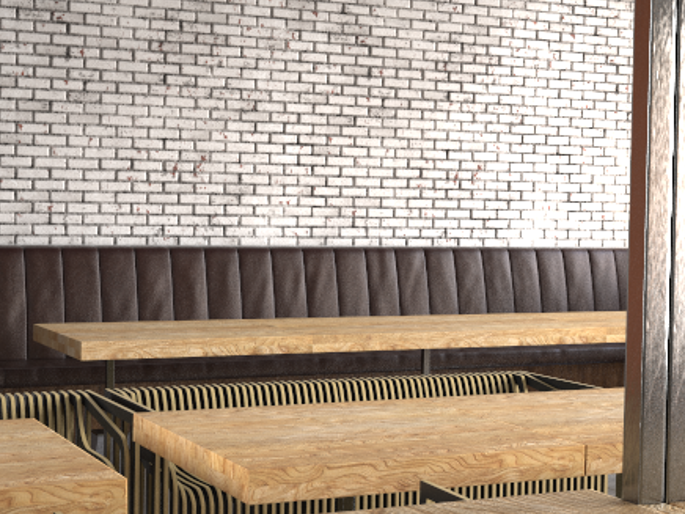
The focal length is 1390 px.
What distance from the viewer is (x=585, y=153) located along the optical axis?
33.7 ft

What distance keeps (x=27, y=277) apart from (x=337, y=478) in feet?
16.2

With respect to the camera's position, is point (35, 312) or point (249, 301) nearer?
point (35, 312)

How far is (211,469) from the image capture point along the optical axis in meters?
3.70

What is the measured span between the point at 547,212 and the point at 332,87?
6.34 feet

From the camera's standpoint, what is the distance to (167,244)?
8.85m

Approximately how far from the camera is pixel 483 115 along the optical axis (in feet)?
32.5

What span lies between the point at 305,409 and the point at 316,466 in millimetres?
957

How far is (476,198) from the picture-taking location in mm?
9914

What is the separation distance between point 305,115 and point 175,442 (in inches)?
219

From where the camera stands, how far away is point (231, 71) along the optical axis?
910cm

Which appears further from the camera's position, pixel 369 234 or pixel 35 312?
pixel 369 234

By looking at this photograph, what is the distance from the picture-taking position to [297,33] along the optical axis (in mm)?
9283

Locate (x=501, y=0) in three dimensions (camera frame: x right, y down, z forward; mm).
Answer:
(1142, -1832, 9932)

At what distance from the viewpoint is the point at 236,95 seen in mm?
9116

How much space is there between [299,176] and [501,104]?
1669mm

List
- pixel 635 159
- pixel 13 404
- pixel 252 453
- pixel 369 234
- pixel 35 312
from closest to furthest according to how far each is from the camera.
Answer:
pixel 635 159
pixel 252 453
pixel 13 404
pixel 35 312
pixel 369 234

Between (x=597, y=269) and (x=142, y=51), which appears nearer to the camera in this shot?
(x=142, y=51)

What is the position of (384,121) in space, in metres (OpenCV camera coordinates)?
(0.29, -0.93, 9.58)

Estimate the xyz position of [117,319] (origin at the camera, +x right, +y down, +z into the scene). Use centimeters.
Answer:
(-133, 37, 828)

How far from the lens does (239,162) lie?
9.16 m

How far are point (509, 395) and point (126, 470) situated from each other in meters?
1.34

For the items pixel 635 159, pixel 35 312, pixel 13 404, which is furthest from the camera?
pixel 35 312
